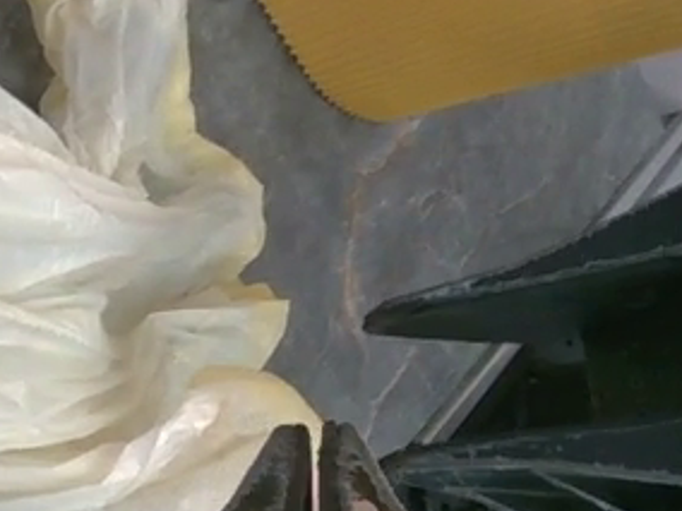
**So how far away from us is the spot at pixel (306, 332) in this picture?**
44 centimetres

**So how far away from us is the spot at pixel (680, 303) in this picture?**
27 centimetres

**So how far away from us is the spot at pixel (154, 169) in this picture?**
32 centimetres

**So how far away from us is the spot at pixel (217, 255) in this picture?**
32 centimetres

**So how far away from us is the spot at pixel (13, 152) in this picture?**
26 centimetres

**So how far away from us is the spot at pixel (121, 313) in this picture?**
29 centimetres

